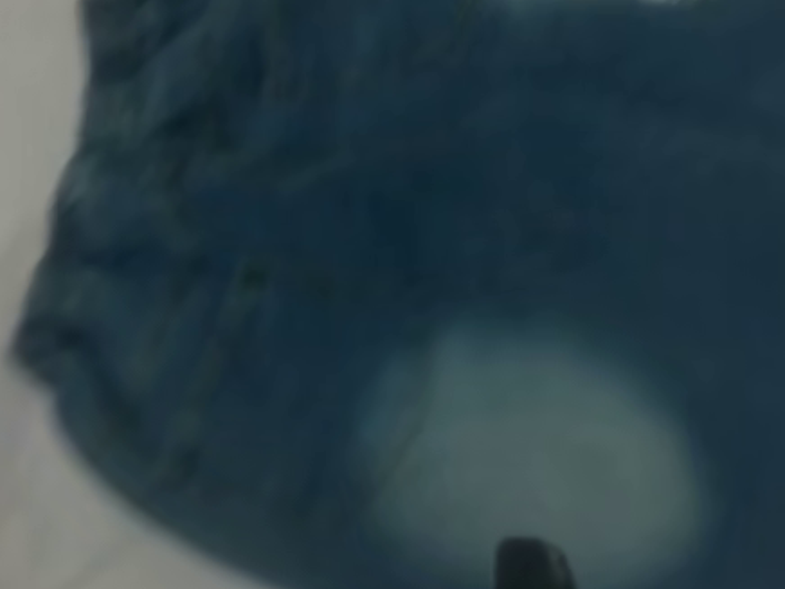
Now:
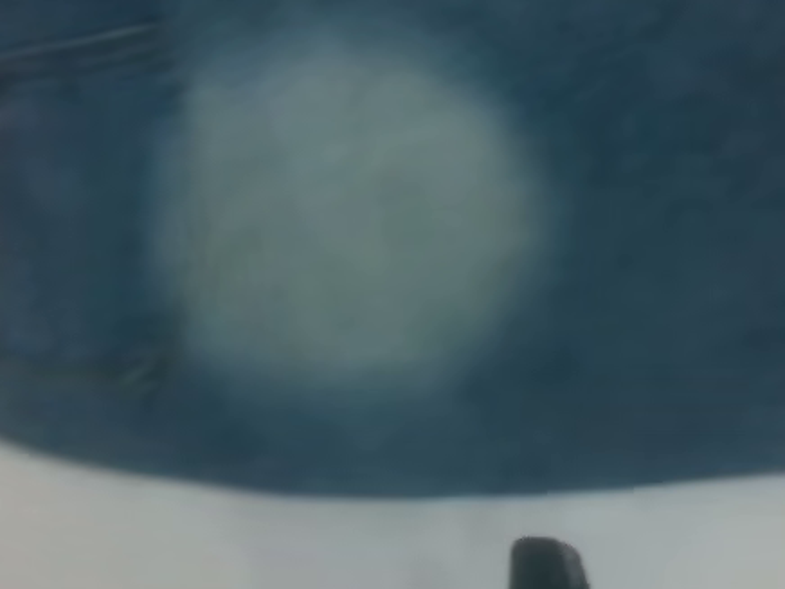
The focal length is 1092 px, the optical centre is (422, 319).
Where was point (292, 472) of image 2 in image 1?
out of view
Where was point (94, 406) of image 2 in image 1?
[268, 536]
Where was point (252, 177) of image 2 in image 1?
[468, 408]
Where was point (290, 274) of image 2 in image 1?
[476, 489]
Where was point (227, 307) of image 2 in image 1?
[414, 496]
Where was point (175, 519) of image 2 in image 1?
out of view
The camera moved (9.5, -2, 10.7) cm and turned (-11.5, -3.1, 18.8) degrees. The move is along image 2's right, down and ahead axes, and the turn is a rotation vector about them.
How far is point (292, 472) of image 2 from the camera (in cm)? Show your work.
In image 1: out of view, so can't triangulate
Depth ≈ 34.4 cm
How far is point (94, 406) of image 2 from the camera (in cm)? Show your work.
In image 1: (268, 536)
Lens distortion: small
Corrected for the turn = (268, 536) rotated by (11.5, 3.1, -18.8) degrees = (371, 345)
Parallax in x = 371 - 94 = 277 px
Pixels from centre = 371 - 422 = -51 px
Depth = (focal length × move right - pixels from centre × move ahead) / parallax = (1092 × 9.5 - (-51) × 10.7) / 277 = (10374 - (-545.7)) / 277 = 10919.7 / 277 = 39.4 cm
